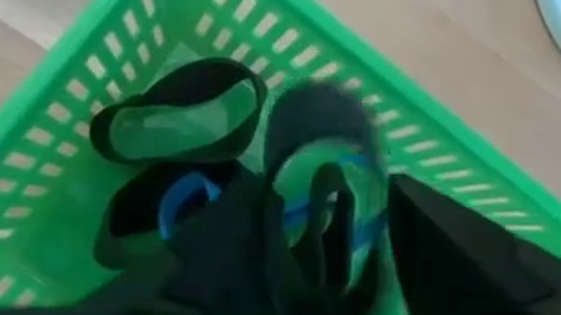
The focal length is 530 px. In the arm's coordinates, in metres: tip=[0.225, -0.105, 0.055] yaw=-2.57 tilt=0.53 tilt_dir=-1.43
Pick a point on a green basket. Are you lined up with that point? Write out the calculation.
Green basket: pixel (250, 142)
Where the gripper would land: (261, 185)
Gap right in the image ≈ -0.009 m
Gap up in the image ≈ 0.014 m
Image right, in the arm's axes = (cos(yaw), sin(yaw)) = (cos(-2.57), sin(-2.57)) = (-0.841, -0.541)
Image up, in the arm's axes = (-sin(yaw), cos(yaw)) = (0.541, -0.841)
Move = gap right * image right + gap up * image up = -0.009 * (-0.841, -0.541) + 0.014 * (0.541, -0.841) = (0.015, -0.007) m
Target = tip + move = (0.225, -0.105) + (0.015, -0.007) = (0.240, -0.112) m
Distance to move = sqrt(0.015^2 + (-0.007)^2) = 0.017 m
Lined up (within 0.02 m)? 0.017 < 0.02, so yes
